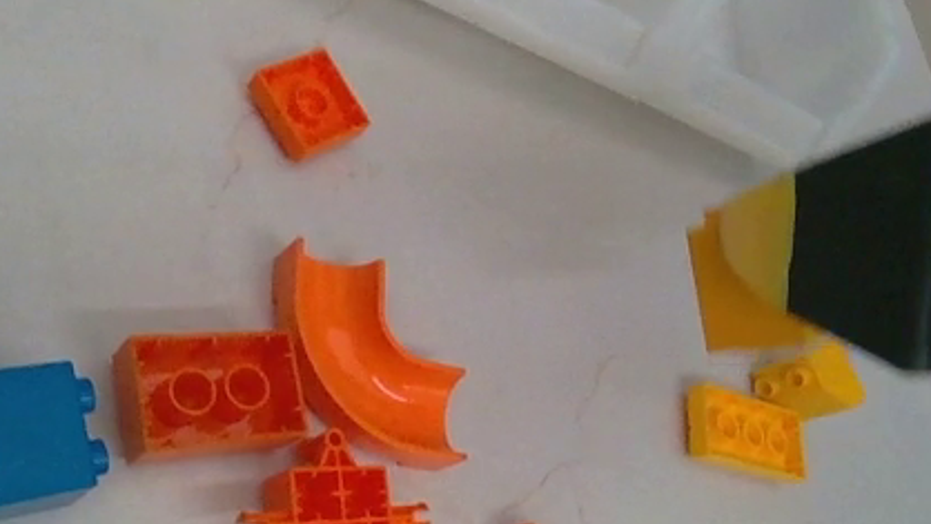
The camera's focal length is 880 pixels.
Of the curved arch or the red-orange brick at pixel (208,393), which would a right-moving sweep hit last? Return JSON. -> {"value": "the curved arch"}
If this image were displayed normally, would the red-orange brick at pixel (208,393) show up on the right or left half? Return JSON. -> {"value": "left"}
